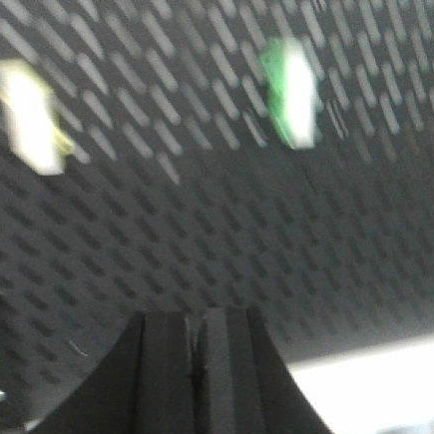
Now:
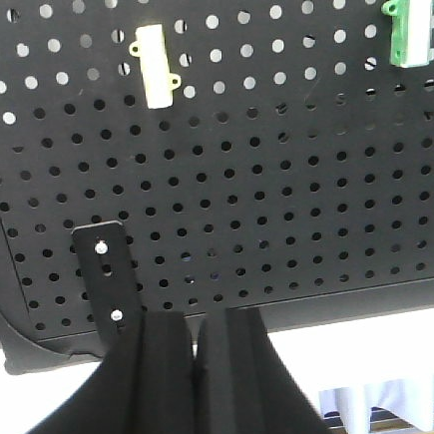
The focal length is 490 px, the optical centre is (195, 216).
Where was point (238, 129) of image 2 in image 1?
[136, 197]
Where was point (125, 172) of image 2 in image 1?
[9, 237]
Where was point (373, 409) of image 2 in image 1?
out of view
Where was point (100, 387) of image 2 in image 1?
on the gripper
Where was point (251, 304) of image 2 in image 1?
hidden
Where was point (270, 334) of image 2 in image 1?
hidden
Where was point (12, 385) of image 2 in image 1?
out of view
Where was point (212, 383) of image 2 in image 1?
on the gripper
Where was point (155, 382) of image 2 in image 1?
on the gripper
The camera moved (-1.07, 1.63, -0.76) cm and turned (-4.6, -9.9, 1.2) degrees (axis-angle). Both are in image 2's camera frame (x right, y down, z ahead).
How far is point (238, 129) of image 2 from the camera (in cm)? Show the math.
Same point in image 1: (136, 197)
Lens distortion: small
Corrected for the turn = (136, 197) rotated by (4.6, 9.9, -1.2) degrees = (220, 158)
Shift in y = 158 − 129 = 29 px
Pixels from centre = 158 − 216 = -58 px
Depth = (focal length × move down − pixels from centre × move ahead) / shift = (490 × 1.63 − (-58) × (-0.76)) / 29 = (798.7 − 44.08) / 29 = 754.62 / 29 = 26.0 cm
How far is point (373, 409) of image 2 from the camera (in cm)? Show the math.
Same point in image 1: out of view, so can't triangulate
Depth ≈ 128.7 cm
